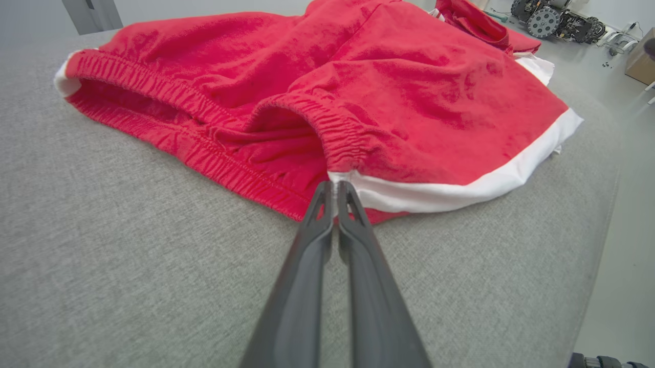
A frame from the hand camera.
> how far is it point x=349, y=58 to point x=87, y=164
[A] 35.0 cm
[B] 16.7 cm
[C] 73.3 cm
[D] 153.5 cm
[B]
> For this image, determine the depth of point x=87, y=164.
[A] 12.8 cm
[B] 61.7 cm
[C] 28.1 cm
[A]
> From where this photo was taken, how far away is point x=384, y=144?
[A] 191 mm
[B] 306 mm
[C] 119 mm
[C]
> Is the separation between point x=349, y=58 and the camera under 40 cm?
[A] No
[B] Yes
[B]
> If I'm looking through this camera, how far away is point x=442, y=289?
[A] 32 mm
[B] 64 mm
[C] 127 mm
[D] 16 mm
[C]
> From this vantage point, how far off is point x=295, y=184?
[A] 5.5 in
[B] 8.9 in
[A]
